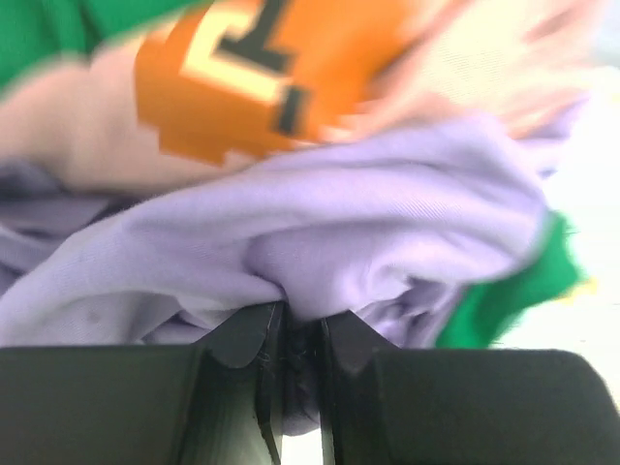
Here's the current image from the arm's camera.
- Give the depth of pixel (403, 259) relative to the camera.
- 4.4 inches
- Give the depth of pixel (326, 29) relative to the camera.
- 3.8 inches
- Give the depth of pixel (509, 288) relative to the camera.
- 9.1 inches
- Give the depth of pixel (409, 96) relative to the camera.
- 4.1 inches
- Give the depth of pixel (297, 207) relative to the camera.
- 3.8 inches
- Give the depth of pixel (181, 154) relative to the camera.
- 4.4 inches
